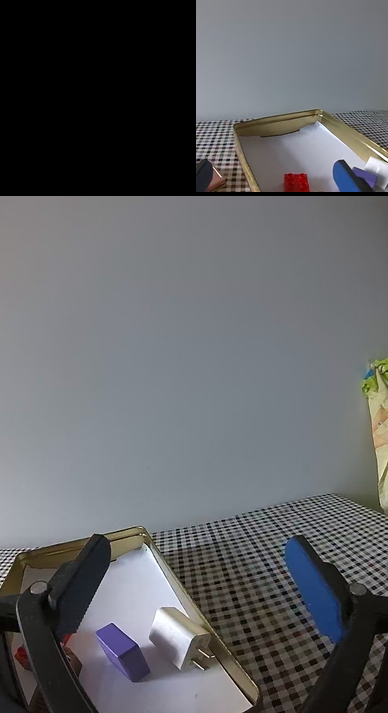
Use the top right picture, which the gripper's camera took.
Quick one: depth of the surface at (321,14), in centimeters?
38.4 centimeters
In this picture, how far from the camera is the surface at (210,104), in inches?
15.2 inches
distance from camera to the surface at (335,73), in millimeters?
457 millimeters
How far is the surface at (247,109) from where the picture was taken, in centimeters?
42.2 centimeters
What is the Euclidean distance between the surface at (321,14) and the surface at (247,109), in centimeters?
34.5 centimeters
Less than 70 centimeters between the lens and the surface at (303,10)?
yes
